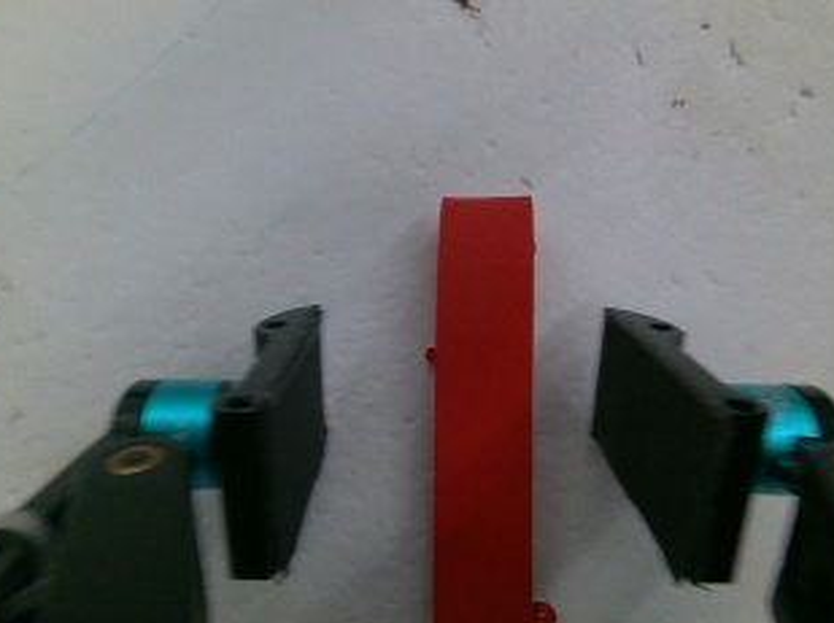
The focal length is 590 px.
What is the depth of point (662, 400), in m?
0.076
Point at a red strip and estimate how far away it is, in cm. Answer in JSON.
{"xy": [481, 405], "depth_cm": 9.9}
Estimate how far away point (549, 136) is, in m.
0.121
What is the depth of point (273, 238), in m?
0.116
